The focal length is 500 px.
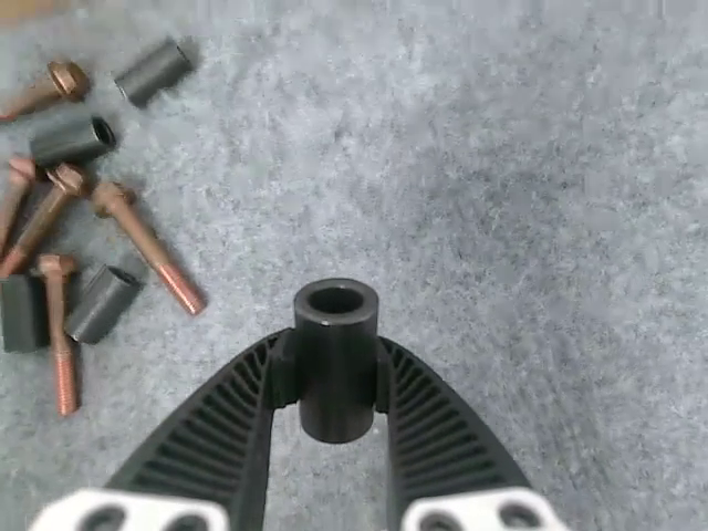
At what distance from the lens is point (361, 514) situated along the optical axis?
22.4 cm

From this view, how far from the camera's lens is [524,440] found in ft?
0.726

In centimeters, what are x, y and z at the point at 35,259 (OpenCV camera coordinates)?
(-16.6, -0.3, 25.2)

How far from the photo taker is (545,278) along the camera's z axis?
228 mm

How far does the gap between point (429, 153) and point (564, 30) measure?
0.087m

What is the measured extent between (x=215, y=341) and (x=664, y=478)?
210mm

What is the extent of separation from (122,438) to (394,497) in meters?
0.202

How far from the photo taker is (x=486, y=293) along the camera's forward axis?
0.230 m

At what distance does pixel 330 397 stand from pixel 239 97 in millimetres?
183

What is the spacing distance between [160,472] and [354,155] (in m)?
0.185

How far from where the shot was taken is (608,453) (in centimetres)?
21.8

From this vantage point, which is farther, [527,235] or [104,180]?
[104,180]

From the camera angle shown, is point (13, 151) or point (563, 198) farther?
point (13, 151)

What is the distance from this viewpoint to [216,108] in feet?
0.824

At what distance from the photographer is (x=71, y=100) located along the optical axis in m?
0.255

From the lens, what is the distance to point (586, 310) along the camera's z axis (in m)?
0.225

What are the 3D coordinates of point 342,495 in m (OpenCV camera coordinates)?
(-0.010, 0.104, 0.226)

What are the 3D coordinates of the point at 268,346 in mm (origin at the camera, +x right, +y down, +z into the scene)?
(-24, 20, 123)

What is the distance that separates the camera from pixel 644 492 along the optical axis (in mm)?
215

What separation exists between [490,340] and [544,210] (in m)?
0.065

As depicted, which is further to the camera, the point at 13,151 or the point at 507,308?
the point at 13,151
